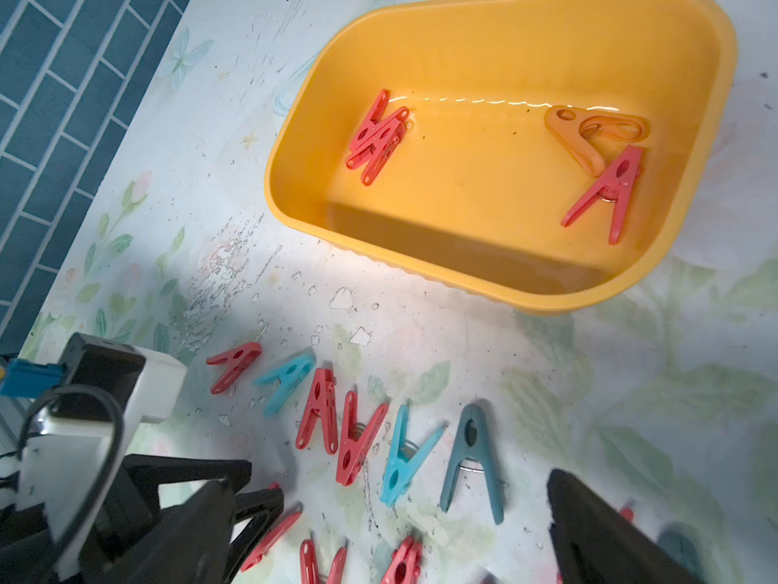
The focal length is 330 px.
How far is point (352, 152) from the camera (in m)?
0.291
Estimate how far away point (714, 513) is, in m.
0.154
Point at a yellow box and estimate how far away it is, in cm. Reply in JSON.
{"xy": [468, 199], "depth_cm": 24.3}
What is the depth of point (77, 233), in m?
0.491
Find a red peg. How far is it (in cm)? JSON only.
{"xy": [319, 406], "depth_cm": 23.8}
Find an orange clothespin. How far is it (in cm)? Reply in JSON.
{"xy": [575, 124], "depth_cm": 21.4}
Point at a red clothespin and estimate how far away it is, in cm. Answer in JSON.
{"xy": [611, 187], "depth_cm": 19.7}
